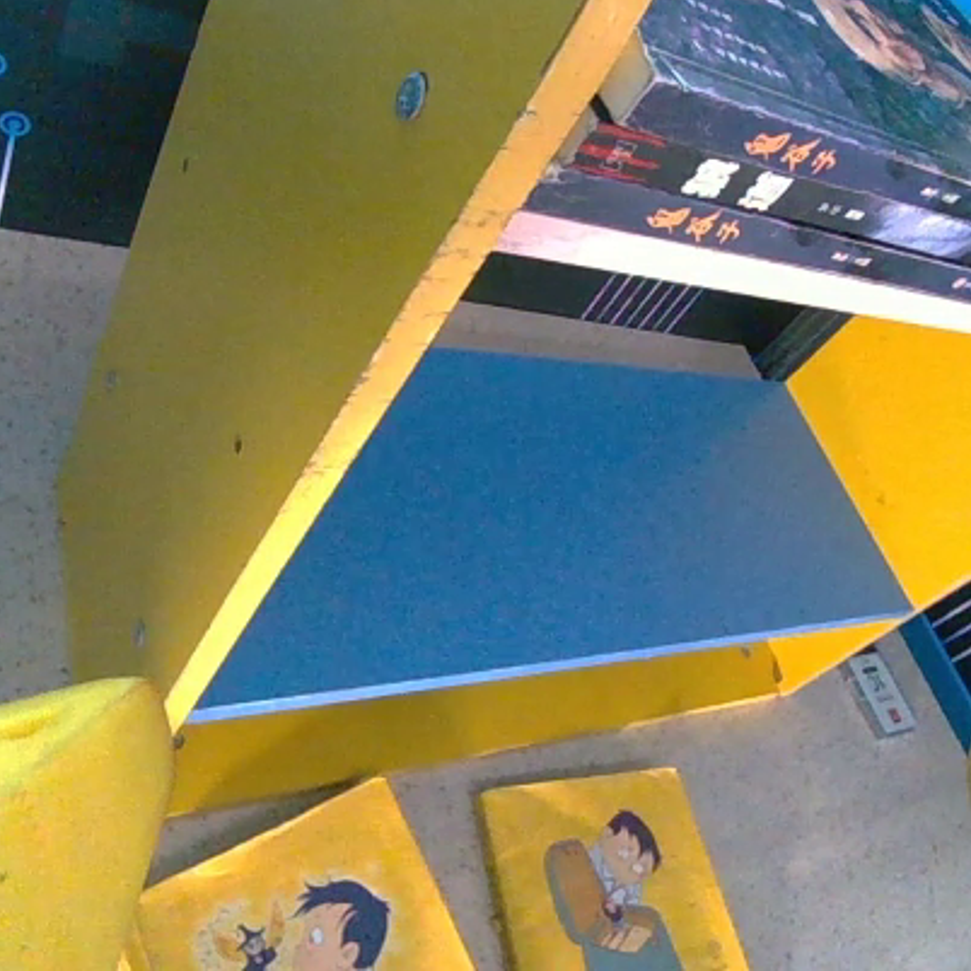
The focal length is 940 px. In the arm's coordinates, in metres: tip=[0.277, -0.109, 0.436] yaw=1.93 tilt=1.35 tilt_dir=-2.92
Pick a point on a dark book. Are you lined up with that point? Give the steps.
Dark book: pixel (793, 54)
Going straight down, the gripper lands: below the image
Offset right in the image ≈ 0.045 m
Offset up in the image ≈ 0.171 m
Image right, in the arm's axes = (cos(yaw), sin(yaw)) = (cos(1.93), sin(1.93)) = (-0.352, 0.936)
Image up, in the arm's axes = (-sin(yaw), cos(yaw)) = (-0.936, -0.352)
Move = offset right × image right + offset up × image up = 0.045 × (-0.352, 0.936) + 0.171 × (-0.936, -0.352) = (-0.176, -0.018) m
New position = tip + move = (0.277, -0.109) + (-0.176, -0.018) = (0.101, -0.127) m
Length of the move = √((-0.176)² + (-0.018)²) = 0.177 m
Lined up (within 0.02 m)? 0.177 ≥ 0.02, so no
